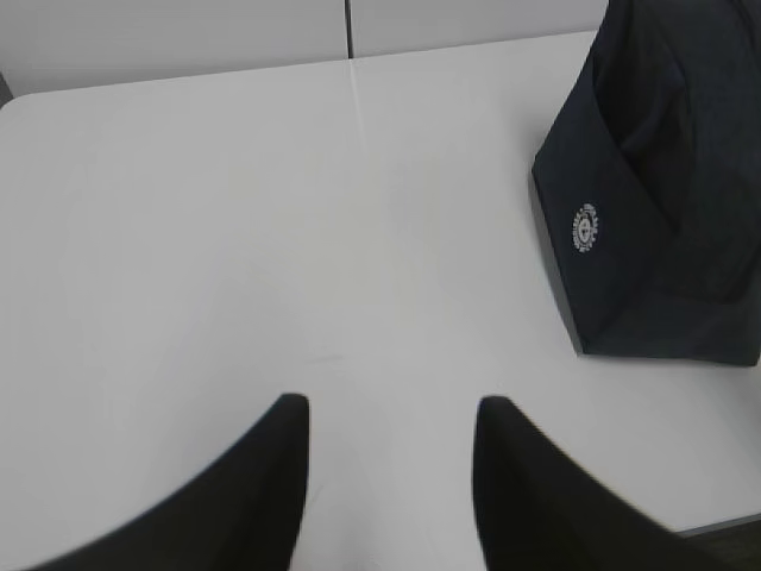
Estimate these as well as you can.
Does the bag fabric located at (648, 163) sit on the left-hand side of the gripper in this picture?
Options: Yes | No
No

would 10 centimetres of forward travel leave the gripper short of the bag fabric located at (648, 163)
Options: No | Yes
Yes

